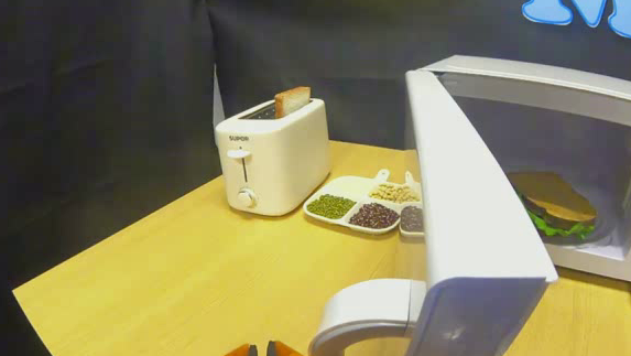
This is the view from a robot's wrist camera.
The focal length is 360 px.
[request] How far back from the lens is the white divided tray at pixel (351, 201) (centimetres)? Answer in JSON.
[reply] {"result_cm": 56.2}
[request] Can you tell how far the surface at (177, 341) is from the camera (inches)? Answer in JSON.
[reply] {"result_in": 12.4}
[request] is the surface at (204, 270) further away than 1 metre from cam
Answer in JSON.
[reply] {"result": false}
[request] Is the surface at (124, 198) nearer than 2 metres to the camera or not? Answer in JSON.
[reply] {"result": true}
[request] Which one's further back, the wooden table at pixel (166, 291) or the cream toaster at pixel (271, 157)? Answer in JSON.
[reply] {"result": "cream toaster"}
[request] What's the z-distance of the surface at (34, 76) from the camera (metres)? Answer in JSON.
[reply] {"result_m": 0.587}
